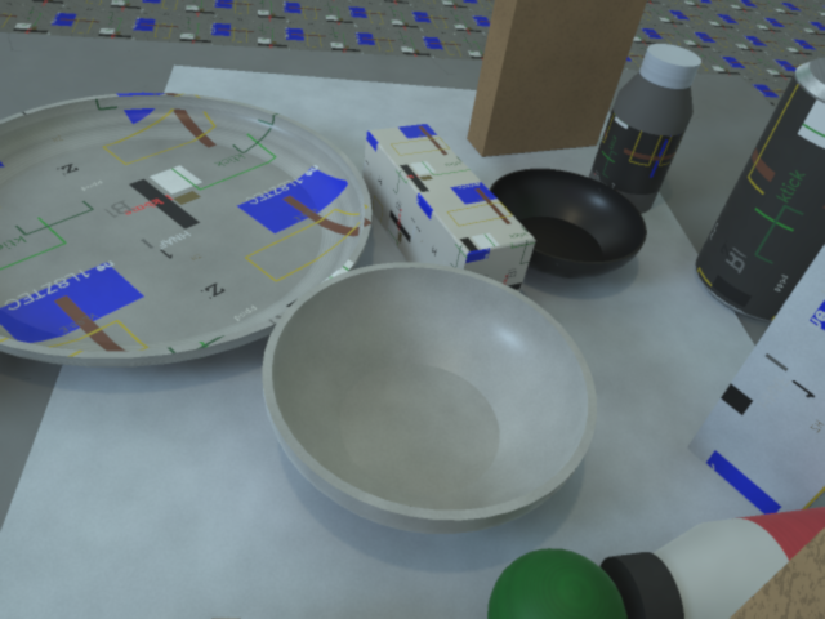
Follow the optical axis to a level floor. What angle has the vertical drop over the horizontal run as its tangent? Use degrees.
43
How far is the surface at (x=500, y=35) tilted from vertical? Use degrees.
0
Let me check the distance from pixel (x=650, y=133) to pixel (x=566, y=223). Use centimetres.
6.9
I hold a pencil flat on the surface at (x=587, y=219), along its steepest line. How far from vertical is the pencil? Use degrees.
51
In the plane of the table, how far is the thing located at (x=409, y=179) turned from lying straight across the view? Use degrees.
64
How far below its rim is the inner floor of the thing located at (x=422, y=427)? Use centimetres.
3.4
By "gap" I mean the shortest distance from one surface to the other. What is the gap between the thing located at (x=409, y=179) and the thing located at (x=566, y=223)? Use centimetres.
0.4
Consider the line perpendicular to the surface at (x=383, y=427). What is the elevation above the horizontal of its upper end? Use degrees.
90
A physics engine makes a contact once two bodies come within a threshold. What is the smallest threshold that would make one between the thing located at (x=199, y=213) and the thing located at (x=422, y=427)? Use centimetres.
0.8
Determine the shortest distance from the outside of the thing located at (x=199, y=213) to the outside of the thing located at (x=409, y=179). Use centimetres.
0.6
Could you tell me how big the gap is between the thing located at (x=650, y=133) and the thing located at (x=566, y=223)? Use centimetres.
2.2
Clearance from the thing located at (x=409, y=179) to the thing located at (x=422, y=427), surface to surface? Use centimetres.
0.6
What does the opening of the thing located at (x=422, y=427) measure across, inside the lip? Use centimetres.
12.0
